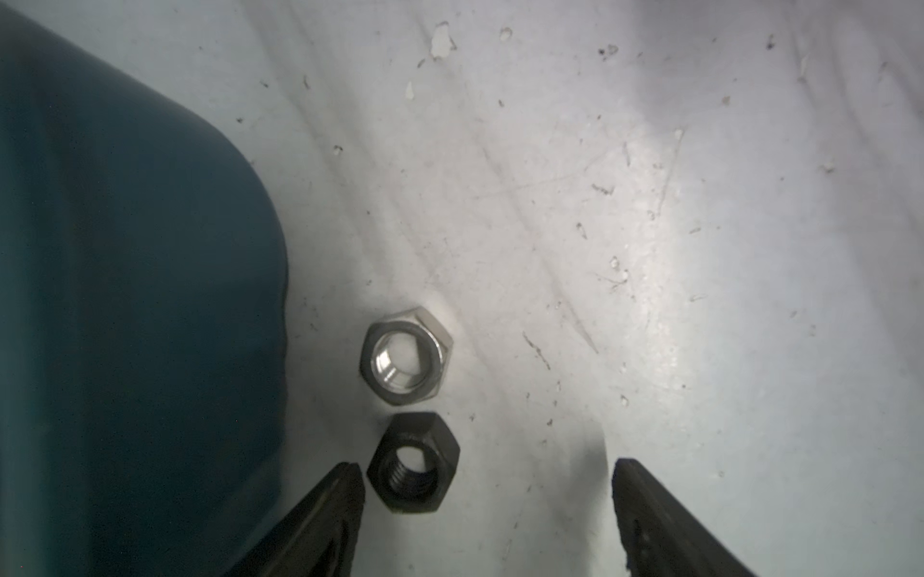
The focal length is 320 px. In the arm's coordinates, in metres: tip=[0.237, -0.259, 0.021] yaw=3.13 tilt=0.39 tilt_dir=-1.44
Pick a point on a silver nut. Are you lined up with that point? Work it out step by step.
Silver nut: pixel (406, 356)
Going straight down, the gripper lands at: (474, 457)
Offset right in the picture ≈ -0.020 m
Offset up in the picture ≈ 0.032 m
Picture right, in the arm's axes = (cos(yaw), sin(yaw)) = (cos(3.13), sin(3.13)) = (-1.000, 0.012)
Picture up, in the arm's axes = (-sin(yaw), cos(yaw)) = (-0.012, -1.000)
Move = offset right × picture right + offset up × picture up = -0.020 × (-1.000, 0.012) + 0.032 × (-0.012, -1.000) = (0.020, -0.032) m
Target = tip + move = (0.237, -0.259) + (0.020, -0.032) = (0.257, -0.291) m
Distance to move = √(0.020² + (-0.032)²) = 0.038 m
Lined up (within 0.02 m)? 0.038 ≥ 0.02, so no
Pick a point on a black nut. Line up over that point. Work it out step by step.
Black nut: pixel (413, 462)
Going straight down, the gripper lands at: (474, 457)
Offset right in the picture ≈ -0.020 m
Offset up in the picture ≈ -0.001 m
Picture right, in the arm's axes = (cos(yaw), sin(yaw)) = (cos(3.13), sin(3.13)) = (-1.000, 0.012)
Picture up, in the arm's axes = (-sin(yaw), cos(yaw)) = (-0.012, -1.000)
Move = offset right × picture right + offset up × picture up = -0.020 × (-1.000, 0.012) + (-0.001) × (-0.012, -1.000) = (0.020, 0.001) m
Target = tip + move = (0.237, -0.259) + (0.020, 0.001) = (0.257, -0.258) m
Distance to move = √(0.020² + 0.001²) = 0.02002 m
Lined up to begin with (within 0.02 m)? 0.02002 ≥ 0.02, so no
